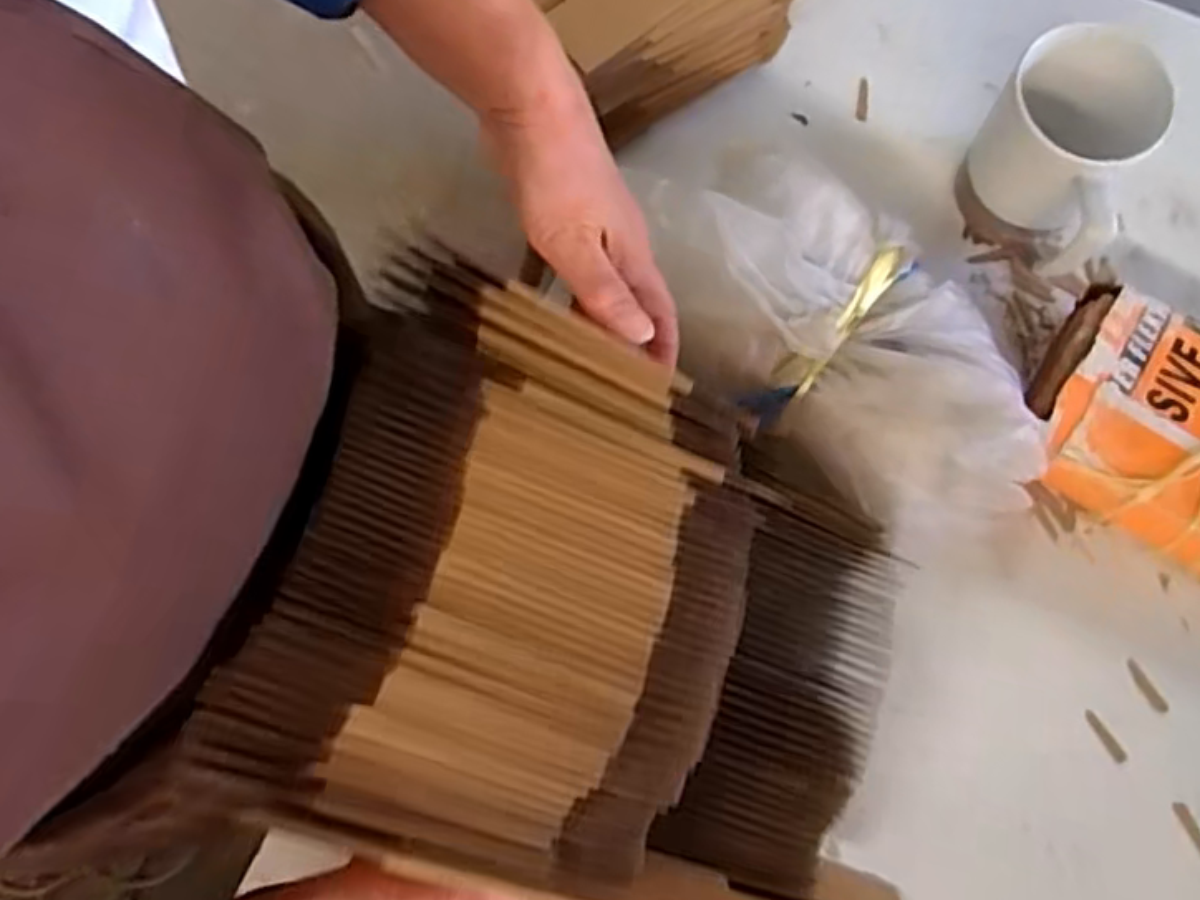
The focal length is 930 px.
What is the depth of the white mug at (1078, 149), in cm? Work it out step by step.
Endpoints: (1120, 30), (1009, 247)
Actual size ≈ 14.2 cm
Size in the image = √((1120 - 1009)² + (247 - 30)²) = 244 px
Depth = focal length × actual size / size in the image = 930 × 14.2 / 244 = 54.1 cm
